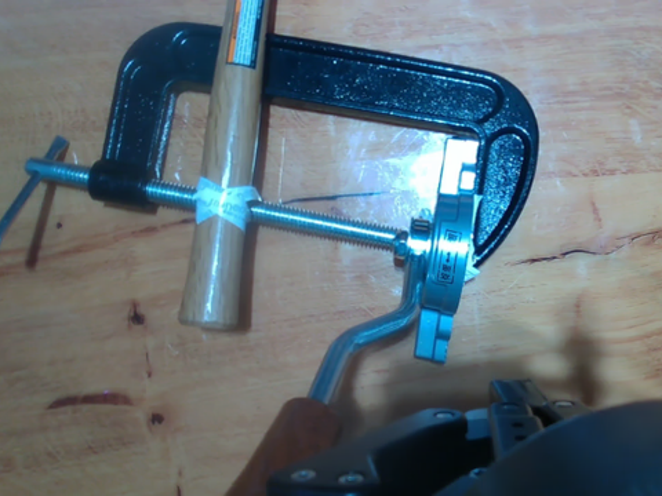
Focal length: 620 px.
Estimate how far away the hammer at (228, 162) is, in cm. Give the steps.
Actual size ≈ 3.2 cm
Opposite edges: (203, 159), (254, 166)
Size in the image = sqrt((254 - 203)^2 + (166 - 159)^2) = 51 px
Depth = focal length * actual size / size in the image = 620 * 3.2 / 51 = 38.9 cm
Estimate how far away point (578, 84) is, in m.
0.442
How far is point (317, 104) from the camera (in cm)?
43.7
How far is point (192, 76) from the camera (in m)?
0.436
